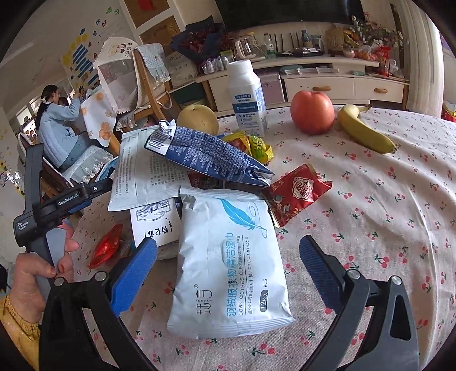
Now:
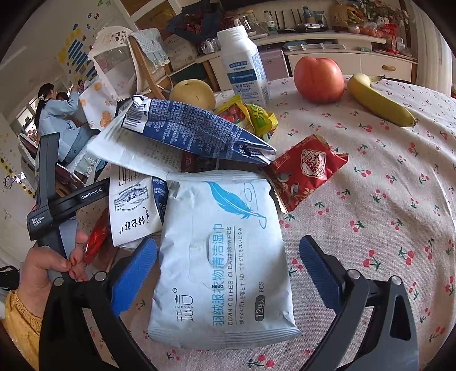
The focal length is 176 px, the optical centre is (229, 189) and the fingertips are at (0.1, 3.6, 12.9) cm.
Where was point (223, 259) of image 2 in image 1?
[235, 261]
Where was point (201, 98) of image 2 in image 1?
[207, 124]
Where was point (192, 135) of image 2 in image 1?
[209, 161]
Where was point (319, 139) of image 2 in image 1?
[309, 168]
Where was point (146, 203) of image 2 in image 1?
[169, 215]
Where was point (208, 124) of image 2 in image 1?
[224, 152]
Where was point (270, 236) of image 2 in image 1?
[270, 244]
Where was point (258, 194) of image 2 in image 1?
[260, 211]
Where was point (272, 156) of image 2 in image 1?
[270, 181]
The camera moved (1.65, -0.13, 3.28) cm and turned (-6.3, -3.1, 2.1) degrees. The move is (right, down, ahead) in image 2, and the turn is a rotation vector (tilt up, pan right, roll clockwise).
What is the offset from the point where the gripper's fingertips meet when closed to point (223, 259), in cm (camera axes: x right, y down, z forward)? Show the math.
In image 1: (235, 261)
Lens distortion: too large to triangulate
Depth by eye ≈ 10.0 cm
Right of the camera ≈ -0.3 cm
Down from the camera ≈ 4.2 cm
From the fingertips = (right, down, depth) − fingertips = (-0.3, 4.2, 10.0) − (0.1, 3.6, 12.9) = (-0.4, 0.6, -2.9) cm
Would closing now pinch that exact spot? maybe
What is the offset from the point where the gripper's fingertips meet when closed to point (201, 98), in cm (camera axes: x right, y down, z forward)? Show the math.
In image 1: (207, 124)
Lens distortion: too large to triangulate
Depth by eye ≈ 25.6 cm
Right of the camera ≈ -4.4 cm
Down from the camera ≈ -14.6 cm
From the fingertips = (right, down, depth) − fingertips = (-4.4, -14.6, 25.6) − (0.1, 3.6, 12.9) = (-4.5, -18.2, 12.7) cm
Would closing now pinch that exact spot? no
